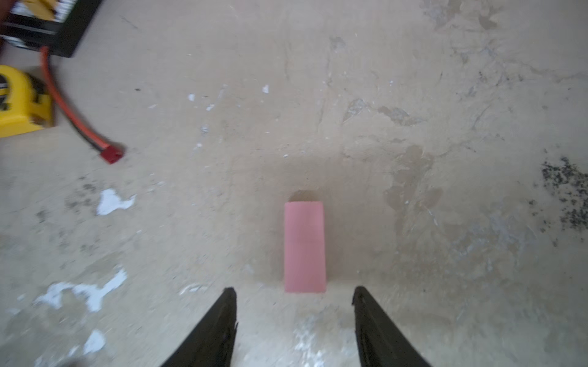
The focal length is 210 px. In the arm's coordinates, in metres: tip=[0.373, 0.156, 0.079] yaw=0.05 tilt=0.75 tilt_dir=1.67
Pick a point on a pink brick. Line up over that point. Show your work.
Pink brick: at (305, 248)
Going straight down, the gripper lands at: (294, 282)
Error right in the image ≈ 0.007 m
Error up in the image ≈ 0.021 m
Image right, in the arm's axes = (cos(yaw), sin(yaw)) = (cos(0.05), sin(0.05)) = (0.999, 0.050)
Image up, in the arm's axes = (-sin(yaw), cos(yaw)) = (-0.050, 0.999)
Move = error right · image right + error up · image up = 0.007 · (0.999, 0.050) + 0.021 · (-0.050, 0.999) = (0.006, 0.021) m
Goal = tip + move = (0.373, 0.156) + (0.006, 0.021) = (0.379, 0.177) m
Distance to move = √(0.006² + 0.021²) = 0.022 m
Lined up before moving (within 0.02 m)? 0.022 ≥ 0.02, so no
